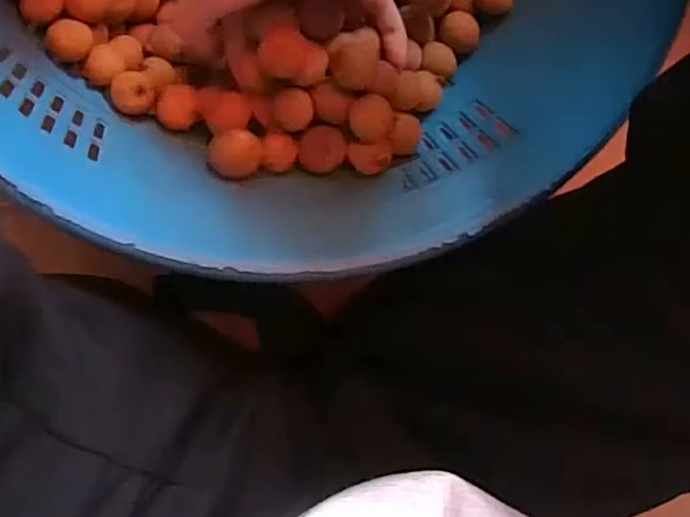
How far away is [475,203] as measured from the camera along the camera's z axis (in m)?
0.303

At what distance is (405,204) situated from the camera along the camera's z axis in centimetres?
30.8

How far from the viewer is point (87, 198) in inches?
9.59

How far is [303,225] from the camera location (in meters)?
0.298

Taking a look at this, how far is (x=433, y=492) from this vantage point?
20.7 centimetres

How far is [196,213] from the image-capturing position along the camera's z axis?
28.1 cm

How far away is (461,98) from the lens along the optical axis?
1.119ft

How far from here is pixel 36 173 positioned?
229mm
